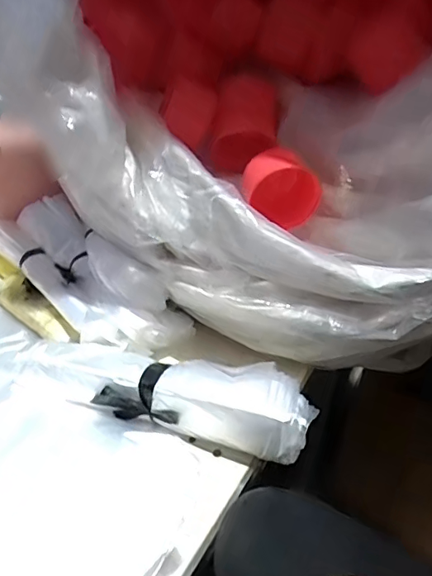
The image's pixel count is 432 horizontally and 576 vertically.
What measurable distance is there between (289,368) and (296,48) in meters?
0.446

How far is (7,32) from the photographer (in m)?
0.460

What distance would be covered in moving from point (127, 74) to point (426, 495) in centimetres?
88.2

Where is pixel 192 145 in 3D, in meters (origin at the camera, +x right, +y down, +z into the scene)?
(-0.033, -0.202, 0.701)

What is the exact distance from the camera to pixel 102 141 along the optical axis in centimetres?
51.5

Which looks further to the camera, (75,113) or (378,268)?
(378,268)

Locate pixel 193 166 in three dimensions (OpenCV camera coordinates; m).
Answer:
(-0.025, -0.135, 0.552)

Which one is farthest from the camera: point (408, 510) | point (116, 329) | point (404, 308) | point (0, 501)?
point (408, 510)

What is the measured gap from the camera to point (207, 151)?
70.5 cm

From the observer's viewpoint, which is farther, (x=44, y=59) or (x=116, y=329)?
(x=116, y=329)

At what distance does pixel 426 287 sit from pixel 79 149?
1.306 feet

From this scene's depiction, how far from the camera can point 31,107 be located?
0.503 meters

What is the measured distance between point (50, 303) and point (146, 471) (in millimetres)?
270

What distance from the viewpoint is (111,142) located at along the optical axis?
51.7 centimetres

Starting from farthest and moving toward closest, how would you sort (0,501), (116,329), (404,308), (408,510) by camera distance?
1. (408,510)
2. (116,329)
3. (404,308)
4. (0,501)

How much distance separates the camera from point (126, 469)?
50.7 cm

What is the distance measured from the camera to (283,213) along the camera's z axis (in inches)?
23.39

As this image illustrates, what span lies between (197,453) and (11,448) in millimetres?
189

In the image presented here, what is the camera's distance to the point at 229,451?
53.4 centimetres

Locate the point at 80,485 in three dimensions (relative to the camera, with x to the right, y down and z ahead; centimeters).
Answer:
(-13.3, 19.4, 48.8)

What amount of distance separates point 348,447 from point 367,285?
1.450 ft

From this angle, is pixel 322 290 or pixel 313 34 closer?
pixel 322 290

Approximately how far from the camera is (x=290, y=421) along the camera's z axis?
1.597ft
